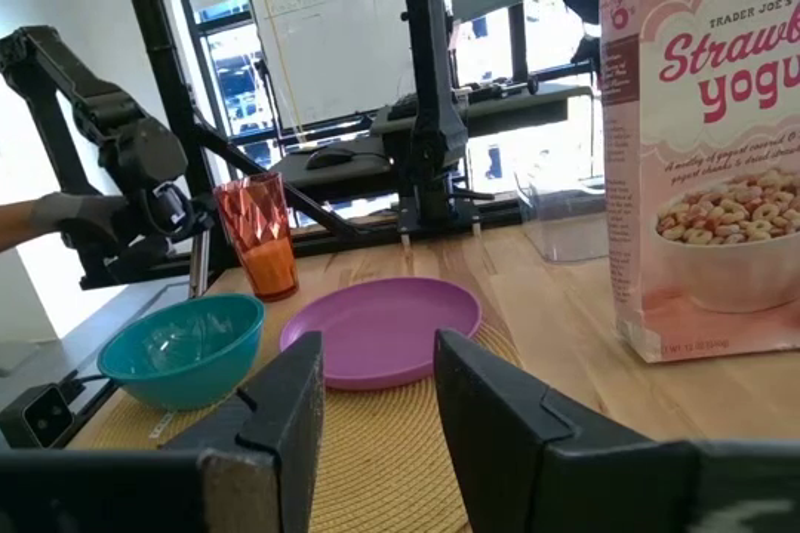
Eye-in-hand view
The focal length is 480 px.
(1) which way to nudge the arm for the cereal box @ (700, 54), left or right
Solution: right
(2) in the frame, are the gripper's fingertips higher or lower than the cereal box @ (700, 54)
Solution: lower
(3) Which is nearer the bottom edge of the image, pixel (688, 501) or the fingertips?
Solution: pixel (688, 501)
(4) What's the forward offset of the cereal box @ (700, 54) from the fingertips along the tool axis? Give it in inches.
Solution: 8.5 inches
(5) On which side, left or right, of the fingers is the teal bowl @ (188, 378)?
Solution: left
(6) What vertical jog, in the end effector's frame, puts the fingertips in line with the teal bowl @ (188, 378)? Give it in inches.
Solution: down by 6.3 inches
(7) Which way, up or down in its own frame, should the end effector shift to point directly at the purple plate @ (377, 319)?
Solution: down
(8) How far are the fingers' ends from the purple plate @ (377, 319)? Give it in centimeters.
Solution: 40.7 centimeters
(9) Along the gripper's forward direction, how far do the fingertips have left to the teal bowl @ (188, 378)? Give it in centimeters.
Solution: 23.4 centimeters
